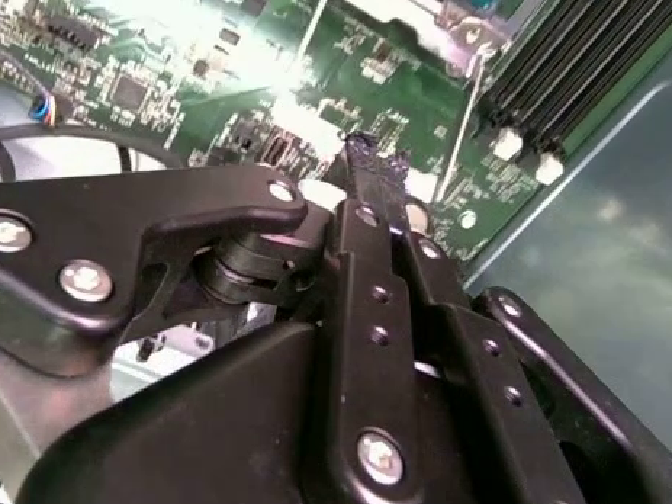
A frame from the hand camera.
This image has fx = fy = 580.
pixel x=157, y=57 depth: 0.207 metres
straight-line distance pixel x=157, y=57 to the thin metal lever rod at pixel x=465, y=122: 0.118 metres
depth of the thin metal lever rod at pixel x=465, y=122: 0.220 metres
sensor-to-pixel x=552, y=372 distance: 0.109 metres
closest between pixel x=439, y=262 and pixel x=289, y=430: Pixel x=289, y=430
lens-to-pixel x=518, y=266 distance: 0.239 metres
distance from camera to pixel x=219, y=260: 0.111 metres
